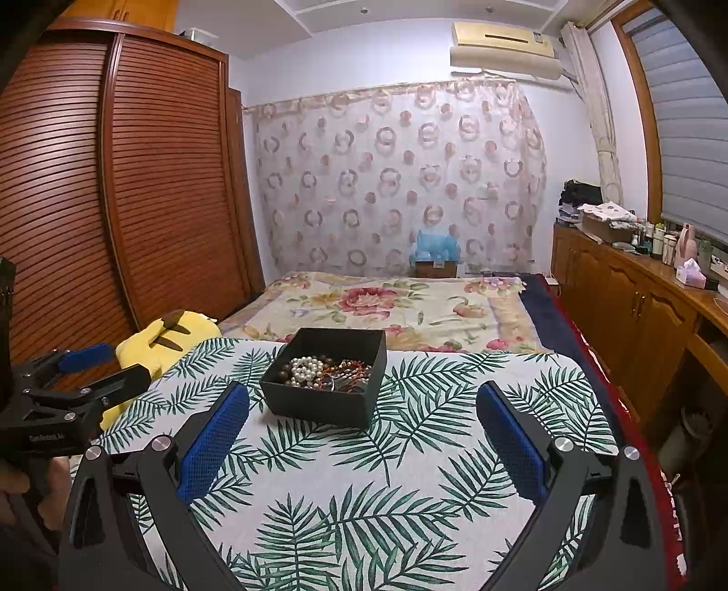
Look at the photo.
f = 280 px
Question: Give me the range from the camera to point (135,375).
Answer: 0.13 m.

Question: 3 m — is point (356,107) closer than that to the camera? Reply YES or NO.
Answer: YES.

Question: In this picture, how far from the camera is the brown louvered wardrobe at pixel (136,181)?
Answer: 0.68 m.

Question: Say the depth of point (338,117).
Answer: 1.81 m.

Question: Distance to point (376,222) exceeds distance to point (152,203) by how much?
Answer: 1.33 m.

Question: Work out how far point (389,152) is from the camera's viewpoint.
Answer: 1.87 m.

